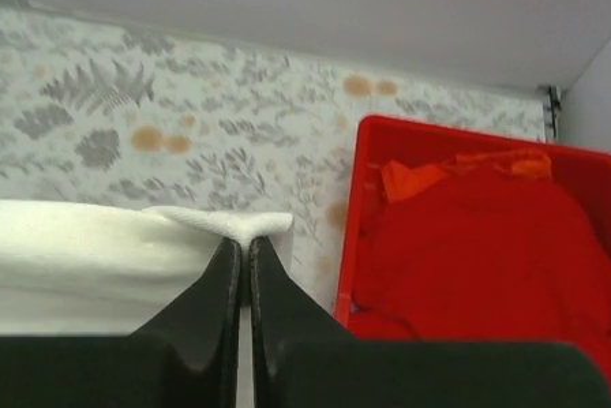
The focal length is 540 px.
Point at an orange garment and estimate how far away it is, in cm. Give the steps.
Position in the image: (531, 164)
Endpoints: (383, 183), (550, 158)
Span in pixels = sqrt((550 - 383)**2 + (183 - 158)**2) = 169 px
Real span ~ 17.9 cm
Depth = focal length * real span / span in pixels = 540 * 17.9 / 169 = 57.2 cm
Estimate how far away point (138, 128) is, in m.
0.687
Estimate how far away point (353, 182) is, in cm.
56.3
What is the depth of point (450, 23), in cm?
69.9
